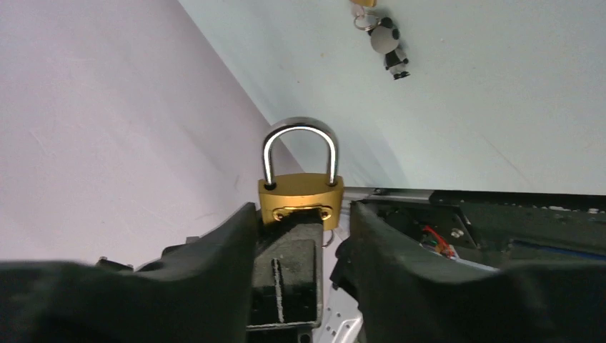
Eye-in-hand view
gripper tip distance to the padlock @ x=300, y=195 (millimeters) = 20
